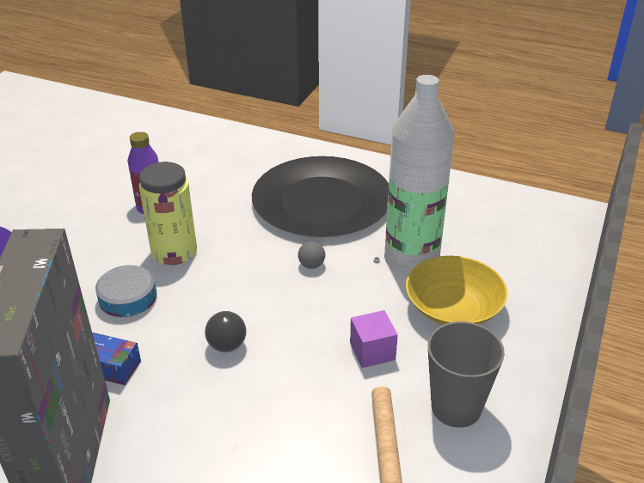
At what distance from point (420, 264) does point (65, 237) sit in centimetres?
53.5

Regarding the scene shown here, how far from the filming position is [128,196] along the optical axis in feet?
4.492

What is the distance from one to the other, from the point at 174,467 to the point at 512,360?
0.469m

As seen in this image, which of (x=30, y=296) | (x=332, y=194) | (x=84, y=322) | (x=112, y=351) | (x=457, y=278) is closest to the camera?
(x=30, y=296)

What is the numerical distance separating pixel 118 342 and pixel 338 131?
1.945 meters

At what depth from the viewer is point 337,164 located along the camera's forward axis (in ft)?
4.677

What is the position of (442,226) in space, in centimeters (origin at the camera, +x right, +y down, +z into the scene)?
(18.3, -2.3, 117.1)

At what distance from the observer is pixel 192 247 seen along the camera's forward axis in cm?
121.8

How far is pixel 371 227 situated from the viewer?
1297 millimetres

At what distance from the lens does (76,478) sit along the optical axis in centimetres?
85.5

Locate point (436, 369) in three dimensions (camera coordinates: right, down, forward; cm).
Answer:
(13.6, 15.1, 91.6)

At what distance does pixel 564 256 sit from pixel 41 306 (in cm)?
81.8

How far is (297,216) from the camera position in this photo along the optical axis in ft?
4.315

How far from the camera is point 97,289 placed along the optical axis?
1.127 meters

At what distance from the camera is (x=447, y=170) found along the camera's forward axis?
3.619 feet

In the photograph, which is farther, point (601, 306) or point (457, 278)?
point (457, 278)

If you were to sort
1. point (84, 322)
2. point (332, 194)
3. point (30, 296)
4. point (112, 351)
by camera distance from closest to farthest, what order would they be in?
point (30, 296)
point (84, 322)
point (112, 351)
point (332, 194)

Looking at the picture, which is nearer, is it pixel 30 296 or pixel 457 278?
pixel 30 296

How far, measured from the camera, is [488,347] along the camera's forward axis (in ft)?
3.144

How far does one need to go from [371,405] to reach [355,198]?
1.501ft

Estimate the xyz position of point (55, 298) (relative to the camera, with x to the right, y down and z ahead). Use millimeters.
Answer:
(-273, 59, 796)

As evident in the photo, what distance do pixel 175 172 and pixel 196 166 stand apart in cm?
29.5

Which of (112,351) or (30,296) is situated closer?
(30,296)
